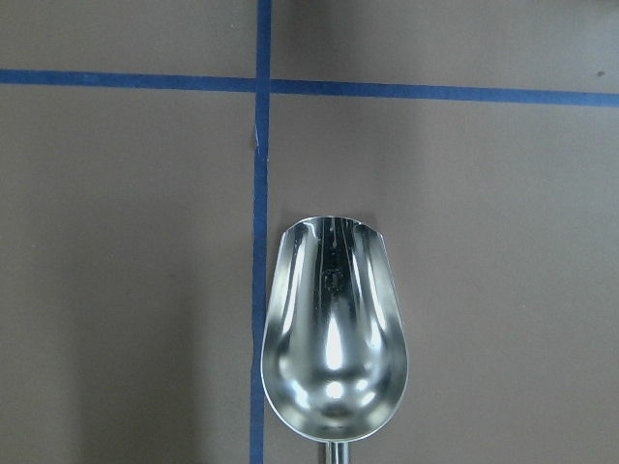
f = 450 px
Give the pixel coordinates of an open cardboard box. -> I can't spot any open cardboard box.
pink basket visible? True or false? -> False.
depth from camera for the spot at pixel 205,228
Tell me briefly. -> I'd say 0.326m.
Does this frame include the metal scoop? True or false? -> True.
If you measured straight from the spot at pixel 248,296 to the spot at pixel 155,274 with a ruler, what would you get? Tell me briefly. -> About 0.069m.
